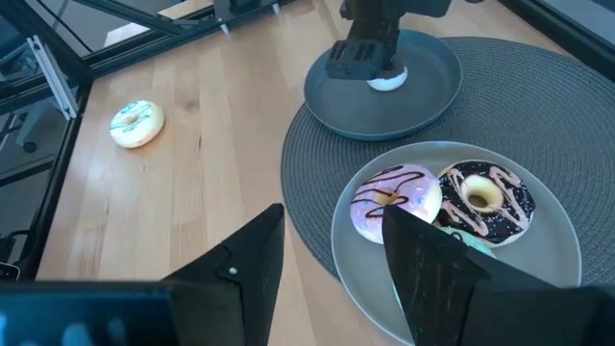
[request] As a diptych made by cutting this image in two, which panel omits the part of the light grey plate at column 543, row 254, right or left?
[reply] left
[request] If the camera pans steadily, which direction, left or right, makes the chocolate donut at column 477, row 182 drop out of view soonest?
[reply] left
